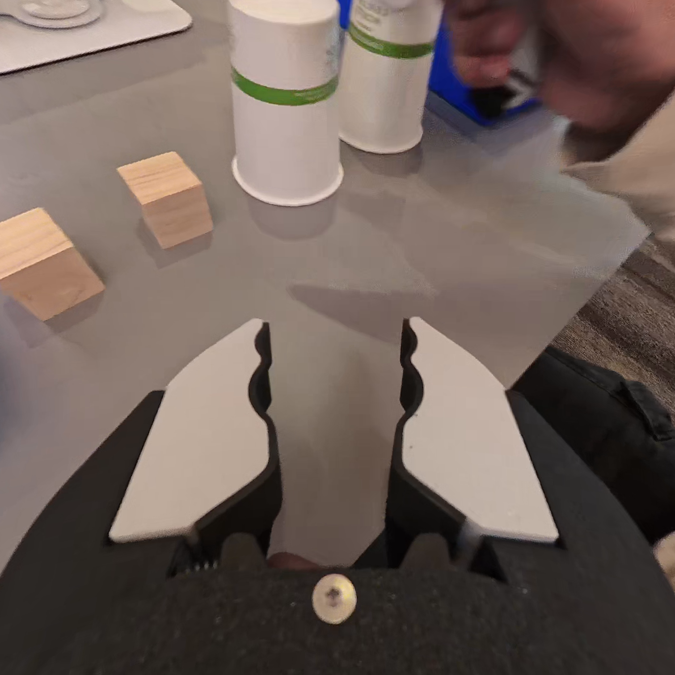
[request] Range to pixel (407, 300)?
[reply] approx. 252 mm
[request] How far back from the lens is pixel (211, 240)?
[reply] approx. 260 mm
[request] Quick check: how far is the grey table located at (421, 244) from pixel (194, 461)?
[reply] approx. 248 mm
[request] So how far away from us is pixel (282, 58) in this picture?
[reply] approx. 210 mm
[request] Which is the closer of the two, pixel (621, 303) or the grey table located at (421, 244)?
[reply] the grey table located at (421, 244)
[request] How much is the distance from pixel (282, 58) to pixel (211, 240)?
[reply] approx. 118 mm
